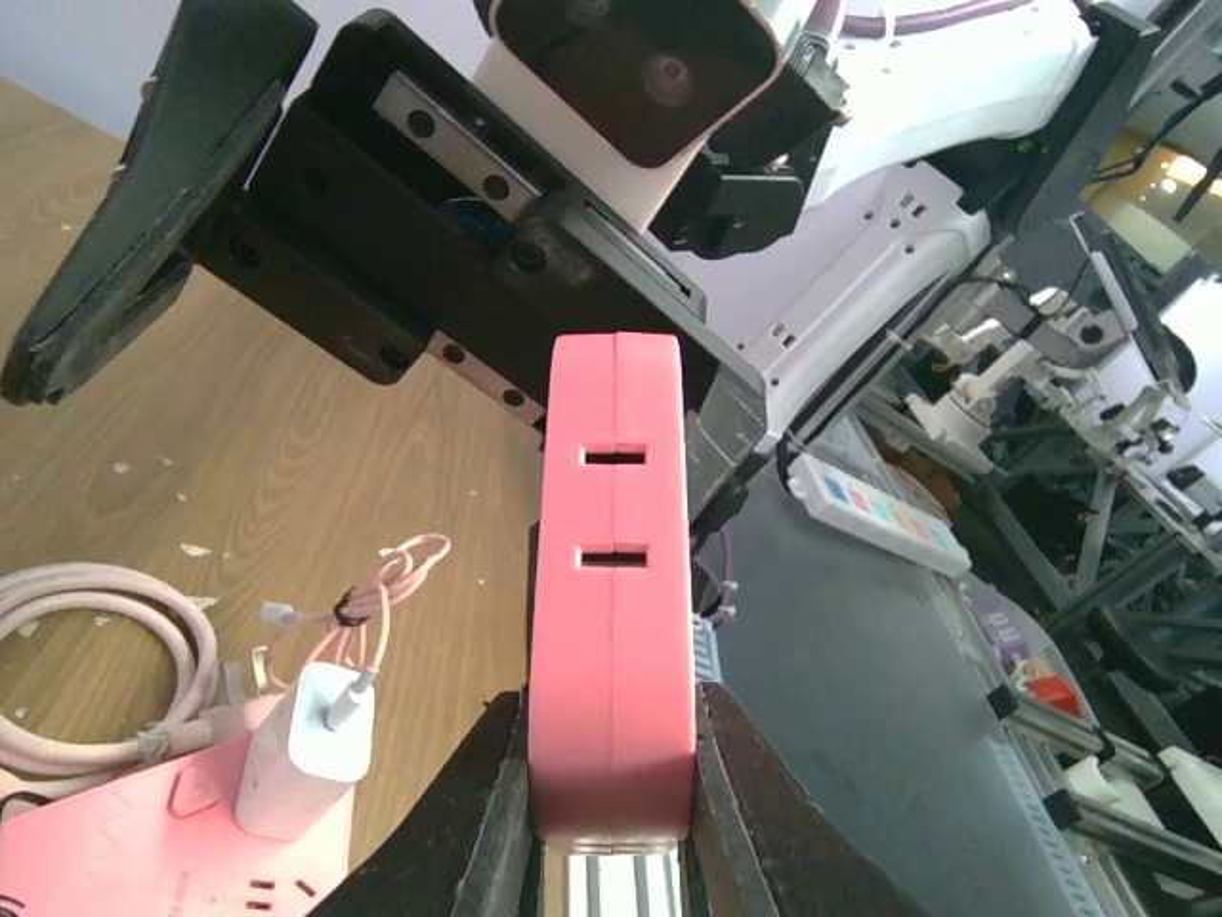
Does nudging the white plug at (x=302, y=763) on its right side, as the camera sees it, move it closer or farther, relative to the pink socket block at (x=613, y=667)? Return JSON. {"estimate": "farther"}
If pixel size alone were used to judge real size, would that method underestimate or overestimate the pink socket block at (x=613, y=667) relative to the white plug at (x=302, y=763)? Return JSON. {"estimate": "overestimate"}
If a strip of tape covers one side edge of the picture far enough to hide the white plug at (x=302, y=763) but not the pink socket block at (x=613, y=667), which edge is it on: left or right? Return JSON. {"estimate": "left"}
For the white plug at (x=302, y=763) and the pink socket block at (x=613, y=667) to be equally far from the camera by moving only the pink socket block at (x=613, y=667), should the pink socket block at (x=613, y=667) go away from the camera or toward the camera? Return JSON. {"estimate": "away from the camera"}
